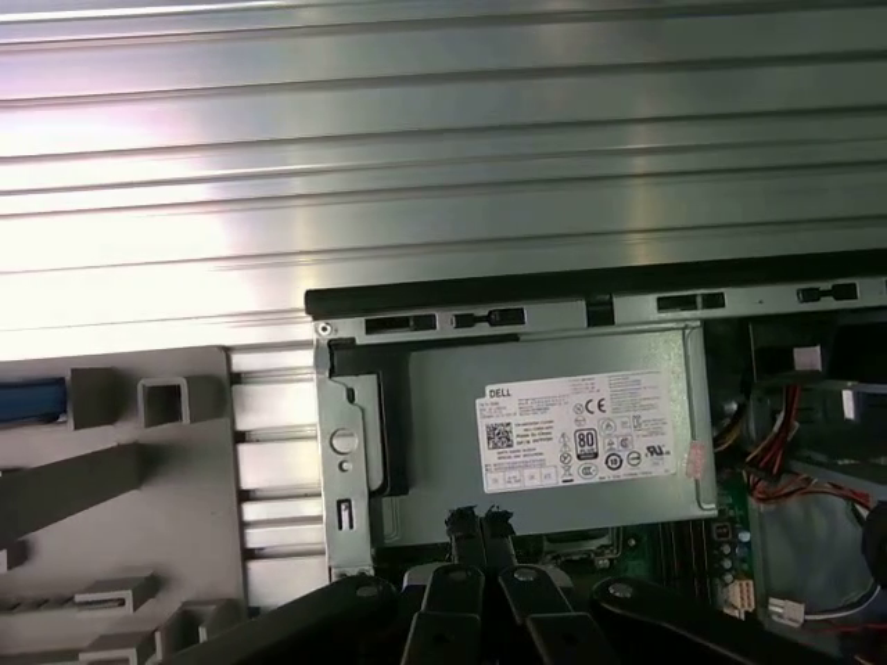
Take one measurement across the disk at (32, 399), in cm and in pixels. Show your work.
True size ≈ 2.6 cm
Endpoints: (31, 380), (35, 425)
Apparent size = √((35 − 31)² + (425 − 380)²) = 45 px
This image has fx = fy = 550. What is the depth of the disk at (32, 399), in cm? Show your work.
Depth = focal length × true size / apparent size = 550 × 2.6 / 45 = 31.8 cm
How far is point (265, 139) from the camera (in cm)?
37.7
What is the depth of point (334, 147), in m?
0.378
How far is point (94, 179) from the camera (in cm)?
37.4
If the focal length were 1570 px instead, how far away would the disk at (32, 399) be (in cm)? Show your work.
Depth = focal length × true size / apparent size = 1570 × 2.6 / 45 = 90.7 cm
